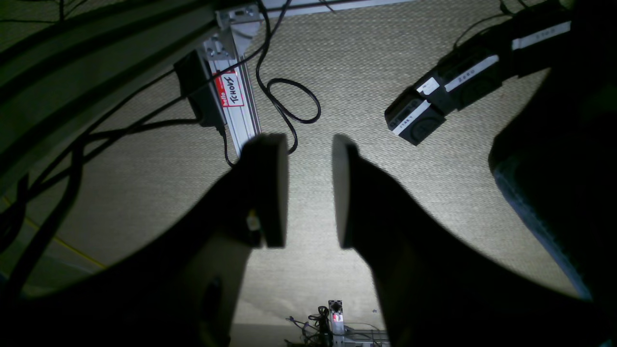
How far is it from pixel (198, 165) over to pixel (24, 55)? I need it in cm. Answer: distance from pixel (198, 165) to pixel (24, 55) is roughly 65.8 centimetres
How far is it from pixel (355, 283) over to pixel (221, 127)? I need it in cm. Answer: distance from pixel (355, 283) to pixel (221, 127) is roughly 88.5 centimetres
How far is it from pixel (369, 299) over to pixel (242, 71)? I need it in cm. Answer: distance from pixel (369, 299) to pixel (242, 71) is roughly 113.2 centimetres
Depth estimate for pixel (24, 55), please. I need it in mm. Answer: The distance from the camera to pixel (24, 55) is 172 millimetres.
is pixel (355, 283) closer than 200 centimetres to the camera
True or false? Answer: True
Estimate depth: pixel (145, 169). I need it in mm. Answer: From the lens, pixel (145, 169) is about 830 millimetres away.
